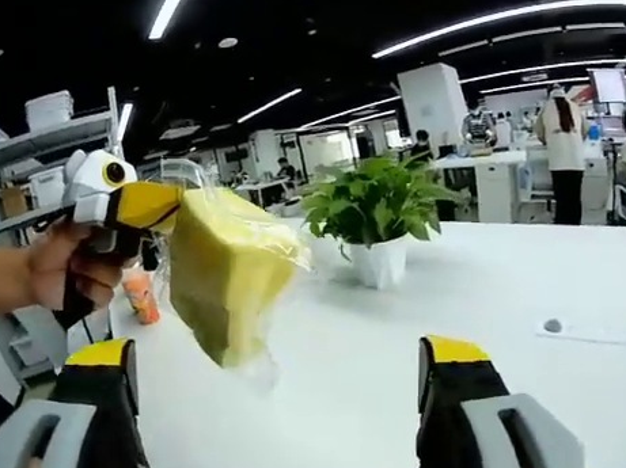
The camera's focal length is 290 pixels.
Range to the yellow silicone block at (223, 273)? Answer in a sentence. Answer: That's 4.9 inches.
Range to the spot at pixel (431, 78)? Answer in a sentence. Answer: That's 184.0 inches.
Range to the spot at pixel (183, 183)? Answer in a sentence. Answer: That's 6.2 inches.
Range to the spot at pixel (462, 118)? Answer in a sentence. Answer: That's 190.1 inches.
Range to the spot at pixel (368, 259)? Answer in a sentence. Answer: That's 27.0 inches.
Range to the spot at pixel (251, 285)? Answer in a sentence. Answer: That's 5.0 inches.
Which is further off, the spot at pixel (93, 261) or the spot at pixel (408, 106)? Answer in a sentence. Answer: It's the spot at pixel (408, 106).
